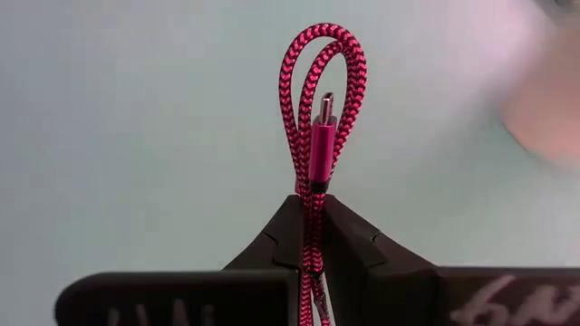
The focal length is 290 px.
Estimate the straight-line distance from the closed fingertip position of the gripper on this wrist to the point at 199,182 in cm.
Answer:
14.6

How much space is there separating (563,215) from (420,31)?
200mm

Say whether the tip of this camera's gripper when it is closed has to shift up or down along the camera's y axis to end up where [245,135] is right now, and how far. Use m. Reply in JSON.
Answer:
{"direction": "up", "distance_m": 0.040}

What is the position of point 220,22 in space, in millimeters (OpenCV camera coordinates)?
(-68, -139, 293)

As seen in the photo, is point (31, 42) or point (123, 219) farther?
point (31, 42)

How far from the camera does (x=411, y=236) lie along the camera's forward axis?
21.4cm

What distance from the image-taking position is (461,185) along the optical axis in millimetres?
230

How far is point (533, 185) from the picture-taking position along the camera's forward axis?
0.23 m

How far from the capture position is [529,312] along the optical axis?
1.40 inches

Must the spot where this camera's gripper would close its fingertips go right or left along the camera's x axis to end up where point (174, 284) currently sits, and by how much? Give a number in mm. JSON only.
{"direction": "left", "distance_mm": 23}

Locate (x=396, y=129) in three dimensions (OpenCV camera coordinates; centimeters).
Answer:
(9.2, -2.7, 24.9)

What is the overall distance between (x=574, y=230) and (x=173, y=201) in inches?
11.85

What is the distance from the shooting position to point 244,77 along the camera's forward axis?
268 millimetres

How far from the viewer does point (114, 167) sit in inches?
9.33

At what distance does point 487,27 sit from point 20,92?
0.45 m

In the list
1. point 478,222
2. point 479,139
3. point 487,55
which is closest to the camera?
point 478,222

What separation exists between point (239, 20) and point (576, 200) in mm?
329

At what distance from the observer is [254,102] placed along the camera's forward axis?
0.847 ft

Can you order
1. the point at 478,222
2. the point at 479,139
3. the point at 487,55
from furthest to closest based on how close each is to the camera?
the point at 487,55 > the point at 479,139 > the point at 478,222

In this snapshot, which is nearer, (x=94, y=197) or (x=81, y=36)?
(x=94, y=197)

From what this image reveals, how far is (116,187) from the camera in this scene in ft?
0.76

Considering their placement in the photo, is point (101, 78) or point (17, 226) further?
point (101, 78)

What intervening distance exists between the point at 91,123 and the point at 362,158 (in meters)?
0.23

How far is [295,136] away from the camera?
0.311ft

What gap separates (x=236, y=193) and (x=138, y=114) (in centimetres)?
11.5

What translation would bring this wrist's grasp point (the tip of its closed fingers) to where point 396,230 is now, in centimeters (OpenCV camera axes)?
(6.9, 3.3, 10.7)

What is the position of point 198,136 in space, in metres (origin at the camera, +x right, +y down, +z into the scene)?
(-0.075, -0.020, 0.246)
